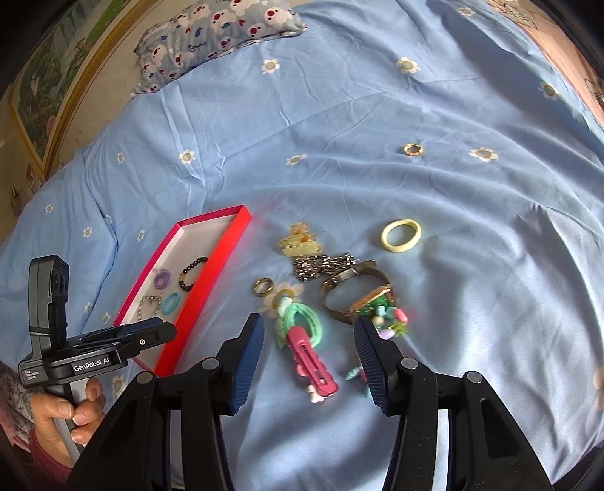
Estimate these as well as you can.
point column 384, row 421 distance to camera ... 112 millimetres
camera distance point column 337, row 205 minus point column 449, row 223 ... 84 millimetres
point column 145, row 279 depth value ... 379 millimetres
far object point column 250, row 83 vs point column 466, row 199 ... point column 250, row 83
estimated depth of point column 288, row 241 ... 253 millimetres
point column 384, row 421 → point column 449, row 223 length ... 177 millimetres
